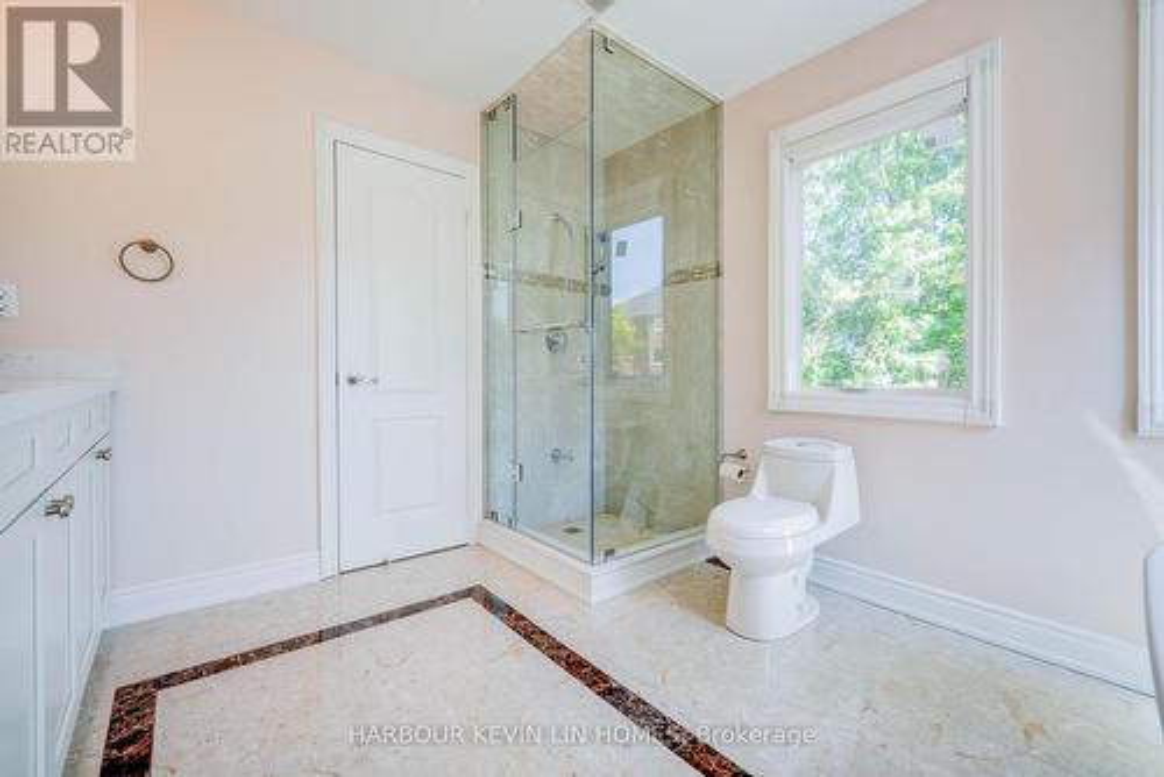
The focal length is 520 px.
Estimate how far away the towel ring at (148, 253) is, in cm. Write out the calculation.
Edge pixels: (116, 261), (175, 261)
Physical size ~ 22.3 cm
Size in the image = 175 - 116 = 59 px
Distance = focal length * physical size / size in the image = 520 * 22.3 / 59 = 196.5 cm
